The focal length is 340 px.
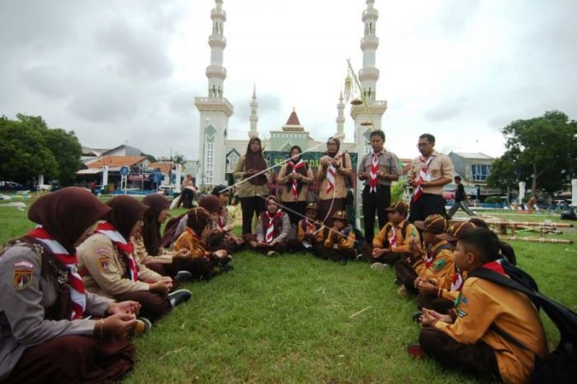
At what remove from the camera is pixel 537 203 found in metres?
34.2

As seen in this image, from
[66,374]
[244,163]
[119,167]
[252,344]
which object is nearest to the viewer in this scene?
[66,374]

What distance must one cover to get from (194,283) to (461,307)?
289 cm

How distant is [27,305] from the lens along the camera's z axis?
5.46ft

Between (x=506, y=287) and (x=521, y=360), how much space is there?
397 mm

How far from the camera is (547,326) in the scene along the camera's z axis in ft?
9.65

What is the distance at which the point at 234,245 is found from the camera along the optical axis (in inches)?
221

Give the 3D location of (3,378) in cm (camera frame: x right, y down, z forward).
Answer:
(-143, 94, 170)

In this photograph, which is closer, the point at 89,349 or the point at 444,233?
the point at 89,349

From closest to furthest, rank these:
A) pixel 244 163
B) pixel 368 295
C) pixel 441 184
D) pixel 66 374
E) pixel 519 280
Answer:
1. pixel 66 374
2. pixel 519 280
3. pixel 368 295
4. pixel 441 184
5. pixel 244 163

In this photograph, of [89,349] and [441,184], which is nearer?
[89,349]

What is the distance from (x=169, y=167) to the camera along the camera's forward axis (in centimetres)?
4184

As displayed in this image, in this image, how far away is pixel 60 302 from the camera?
6.25 feet

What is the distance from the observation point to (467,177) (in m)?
42.9

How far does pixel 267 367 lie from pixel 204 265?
202 cm

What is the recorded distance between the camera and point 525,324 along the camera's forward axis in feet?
6.23

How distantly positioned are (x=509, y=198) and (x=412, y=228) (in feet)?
125

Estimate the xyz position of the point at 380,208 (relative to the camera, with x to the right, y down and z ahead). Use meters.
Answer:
(1.47, 0.27, 5.44)

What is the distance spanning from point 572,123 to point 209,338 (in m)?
42.2

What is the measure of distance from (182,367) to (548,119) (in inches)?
1753

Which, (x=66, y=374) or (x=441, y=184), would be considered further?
(x=441, y=184)

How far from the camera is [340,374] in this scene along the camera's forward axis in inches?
84.0

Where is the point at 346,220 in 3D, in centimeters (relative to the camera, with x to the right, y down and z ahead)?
(94, 47, 551)
